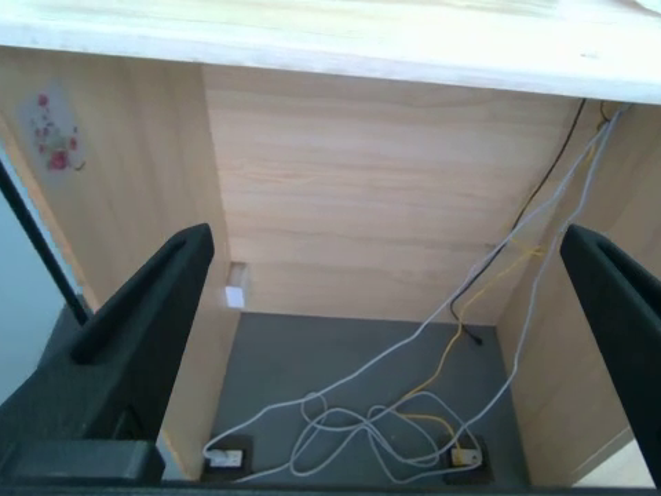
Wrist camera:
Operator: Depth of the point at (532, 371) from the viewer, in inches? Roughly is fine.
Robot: 44 inches
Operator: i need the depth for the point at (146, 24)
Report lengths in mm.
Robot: 326 millimetres
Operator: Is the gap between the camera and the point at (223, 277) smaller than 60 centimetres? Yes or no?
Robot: no
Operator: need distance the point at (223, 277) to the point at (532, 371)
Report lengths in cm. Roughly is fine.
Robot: 78 centimetres
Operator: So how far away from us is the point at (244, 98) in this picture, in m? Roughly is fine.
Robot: 0.90 metres
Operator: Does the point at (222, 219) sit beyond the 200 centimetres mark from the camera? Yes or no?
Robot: no
